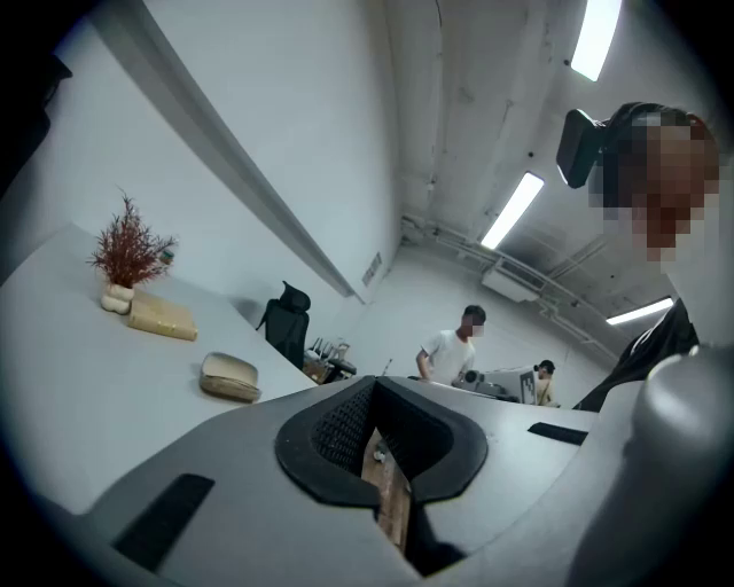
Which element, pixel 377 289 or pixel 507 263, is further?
pixel 377 289

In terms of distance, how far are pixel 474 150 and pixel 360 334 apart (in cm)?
324.9

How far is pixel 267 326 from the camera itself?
0.96 metres

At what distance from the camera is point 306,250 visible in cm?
154.5

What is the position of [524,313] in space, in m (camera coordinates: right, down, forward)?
(3.025, 0.439, 2.778)

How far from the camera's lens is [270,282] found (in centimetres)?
132.0

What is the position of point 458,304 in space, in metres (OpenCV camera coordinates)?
(1.633, 0.245, 3.085)

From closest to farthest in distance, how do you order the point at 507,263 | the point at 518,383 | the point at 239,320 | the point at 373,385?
1. the point at 373,385
2. the point at 518,383
3. the point at 239,320
4. the point at 507,263

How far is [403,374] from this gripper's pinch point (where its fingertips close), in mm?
3133

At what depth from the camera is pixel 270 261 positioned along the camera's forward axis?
48.66 inches

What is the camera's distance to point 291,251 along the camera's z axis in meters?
1.39

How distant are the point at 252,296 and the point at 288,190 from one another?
0.83m

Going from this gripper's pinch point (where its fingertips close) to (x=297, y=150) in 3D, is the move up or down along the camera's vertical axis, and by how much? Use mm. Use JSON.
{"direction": "up", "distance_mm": 896}

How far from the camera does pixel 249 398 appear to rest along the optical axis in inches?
13.56

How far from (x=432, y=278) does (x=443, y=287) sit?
0.27 m

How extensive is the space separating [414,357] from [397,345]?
36.7 centimetres

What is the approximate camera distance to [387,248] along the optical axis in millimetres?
2982

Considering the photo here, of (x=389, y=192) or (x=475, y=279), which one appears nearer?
(x=389, y=192)

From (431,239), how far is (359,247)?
5.896 feet

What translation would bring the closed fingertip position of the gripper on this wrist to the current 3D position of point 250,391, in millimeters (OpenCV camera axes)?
(-309, 196, 235)

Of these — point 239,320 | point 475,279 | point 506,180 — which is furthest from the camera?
point 475,279

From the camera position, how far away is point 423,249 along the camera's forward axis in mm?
3556

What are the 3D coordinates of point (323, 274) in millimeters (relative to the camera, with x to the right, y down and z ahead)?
(-553, -196, 1967)

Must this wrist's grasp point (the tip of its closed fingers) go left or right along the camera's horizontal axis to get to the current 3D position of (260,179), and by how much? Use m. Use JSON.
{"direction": "left", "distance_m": 0.638}

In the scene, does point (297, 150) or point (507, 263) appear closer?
point (297, 150)

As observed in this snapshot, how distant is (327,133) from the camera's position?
0.92 metres

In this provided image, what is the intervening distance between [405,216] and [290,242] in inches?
86.87
